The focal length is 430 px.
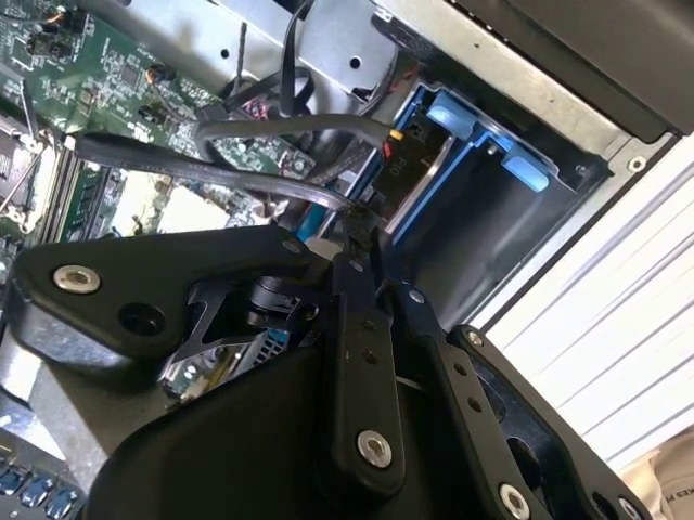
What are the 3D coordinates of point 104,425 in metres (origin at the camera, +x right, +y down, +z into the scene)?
(-0.035, 0.024, 0.062)

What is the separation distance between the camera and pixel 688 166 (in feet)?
0.921

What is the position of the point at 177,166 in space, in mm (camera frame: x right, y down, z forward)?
(-55, -30, 139)

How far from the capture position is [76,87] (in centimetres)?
30.1

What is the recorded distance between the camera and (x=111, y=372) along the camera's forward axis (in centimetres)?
6.5

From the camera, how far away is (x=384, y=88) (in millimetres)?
199

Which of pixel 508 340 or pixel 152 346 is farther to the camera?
pixel 508 340

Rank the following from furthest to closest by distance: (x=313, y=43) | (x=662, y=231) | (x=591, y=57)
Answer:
(x=662, y=231), (x=313, y=43), (x=591, y=57)

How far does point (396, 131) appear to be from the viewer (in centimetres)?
15.2

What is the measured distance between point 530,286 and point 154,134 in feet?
0.899

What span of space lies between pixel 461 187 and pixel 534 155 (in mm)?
140

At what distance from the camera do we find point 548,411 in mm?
97

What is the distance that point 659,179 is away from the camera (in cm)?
28.7

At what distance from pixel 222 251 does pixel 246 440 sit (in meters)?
0.044

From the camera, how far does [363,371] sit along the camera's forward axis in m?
0.079

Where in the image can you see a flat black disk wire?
[214,170]

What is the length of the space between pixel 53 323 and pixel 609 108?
0.485 feet

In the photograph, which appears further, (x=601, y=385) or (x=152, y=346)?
(x=601, y=385)
